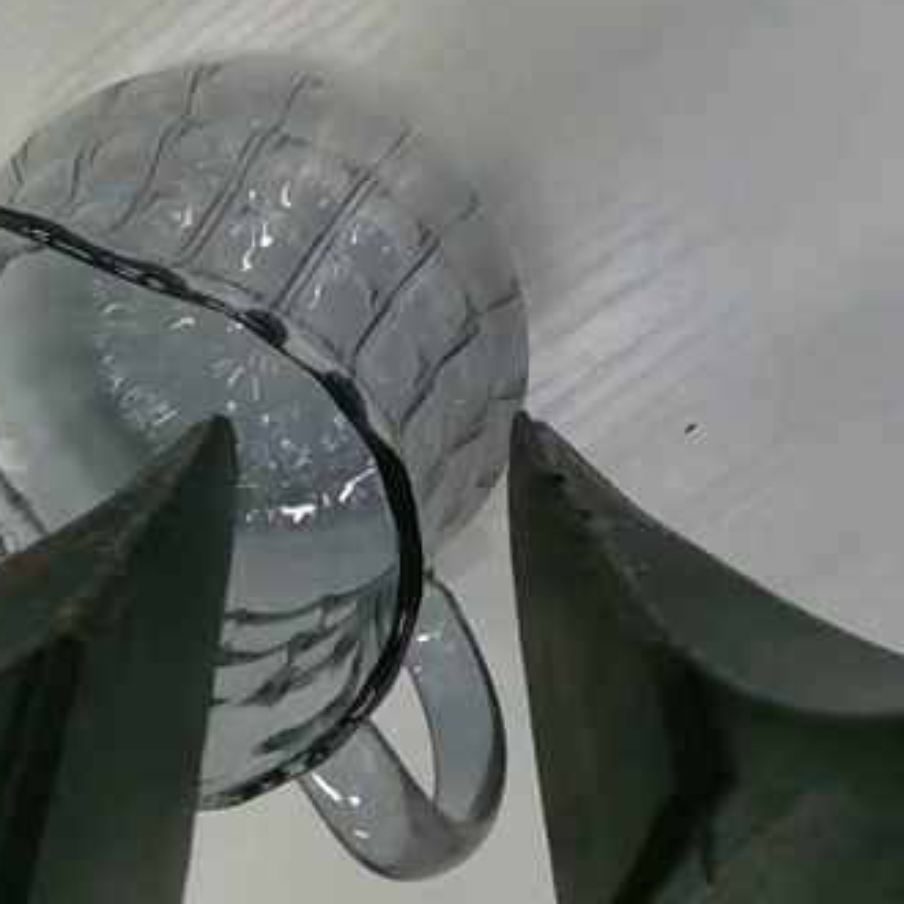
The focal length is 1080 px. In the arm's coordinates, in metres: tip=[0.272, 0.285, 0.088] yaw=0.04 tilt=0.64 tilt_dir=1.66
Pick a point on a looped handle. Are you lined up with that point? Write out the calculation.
Looped handle: at (409, 831)
Going straight down, the gripper lands at: (392, 319)
Gap right in the image ≈ 0.006 m
Gap up in the image ≈ -0.057 m
Image right, in the arm's axes = (cos(yaw), sin(yaw)) = (cos(0.04), sin(0.04)) = (0.999, 0.040)
Image up, in the arm's axes = (-sin(yaw), cos(yaw)) = (-0.040, 0.999)
Move = gap right · image right + gap up · image up = 0.006 · (0.999, 0.040) + (-0.057) · (-0.040, 0.999) = (0.008, -0.057) m
New position = tip + move = (0.272, 0.285) + (0.008, -0.057) = (0.280, 0.228) m
Length of the move = √(0.008² + (-0.057)²) = 0.058 m
Lined up (within 0.02 m)? 0.058 ≥ 0.02, so no
